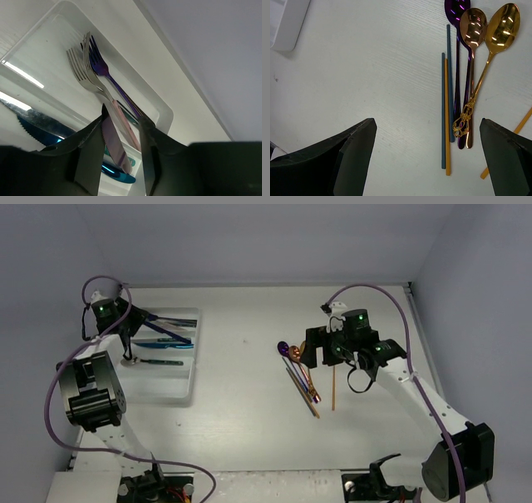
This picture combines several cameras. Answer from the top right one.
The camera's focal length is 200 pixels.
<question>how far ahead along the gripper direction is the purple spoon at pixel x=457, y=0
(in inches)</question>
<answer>8.2</answer>
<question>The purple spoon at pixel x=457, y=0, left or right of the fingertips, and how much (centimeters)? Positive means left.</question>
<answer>-4.3</answer>
